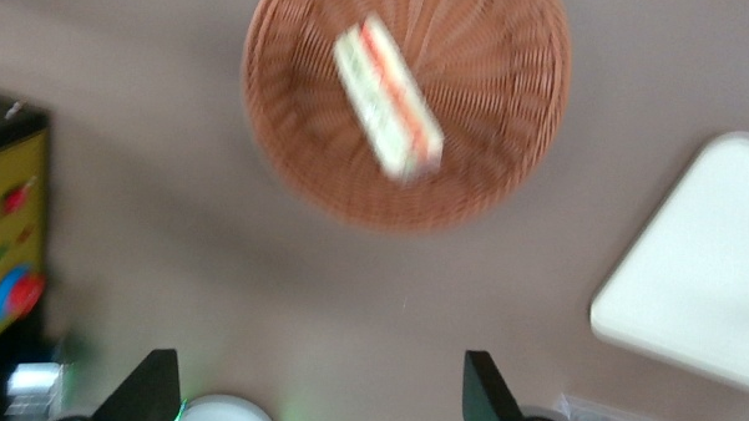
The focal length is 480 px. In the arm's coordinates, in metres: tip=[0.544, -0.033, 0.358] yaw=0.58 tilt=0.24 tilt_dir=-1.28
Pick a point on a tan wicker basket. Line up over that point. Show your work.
Tan wicker basket: pixel (470, 8)
Where the gripper would land: (371, 116)
Error right in the image ≈ 0.093 m
Error up in the image ≈ 0.105 m
Image right, in the arm's axes = (cos(yaw), sin(yaw)) = (cos(0.58), sin(0.58)) = (0.836, 0.548)
Image up, in the arm's axes = (-sin(yaw), cos(yaw)) = (-0.548, 0.836)
Move = error right × image right + error up × image up = 0.093 × (0.836, 0.548) + 0.105 × (-0.548, 0.836) = (0.020, 0.139) m
Goal = tip + move = (0.544, -0.033) + (0.020, 0.139) = (0.564, 0.106) m
Distance to move = √(0.020² + 0.139²) = 0.140 m
Already lined up (within 0.02 m)? 0.140 ≥ 0.02, so no
